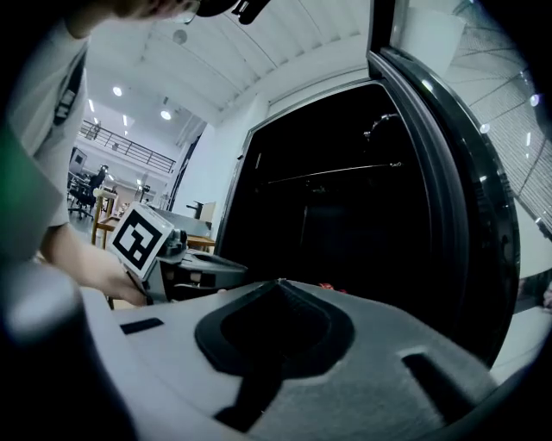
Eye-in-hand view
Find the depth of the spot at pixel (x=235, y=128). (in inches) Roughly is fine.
The camera is 55 in from the spot at pixel (x=235, y=128).

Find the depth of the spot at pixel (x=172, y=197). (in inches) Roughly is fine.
The camera is 168 in from the spot at pixel (x=172, y=197).

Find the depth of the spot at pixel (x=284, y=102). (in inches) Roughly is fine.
The camera is 51 in from the spot at pixel (x=284, y=102).

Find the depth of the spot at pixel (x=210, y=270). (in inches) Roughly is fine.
The camera is 6 in from the spot at pixel (x=210, y=270).

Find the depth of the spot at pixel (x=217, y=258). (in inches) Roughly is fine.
The camera is 8 in from the spot at pixel (x=217, y=258).

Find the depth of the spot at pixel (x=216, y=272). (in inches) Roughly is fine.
The camera is 6 in from the spot at pixel (x=216, y=272).

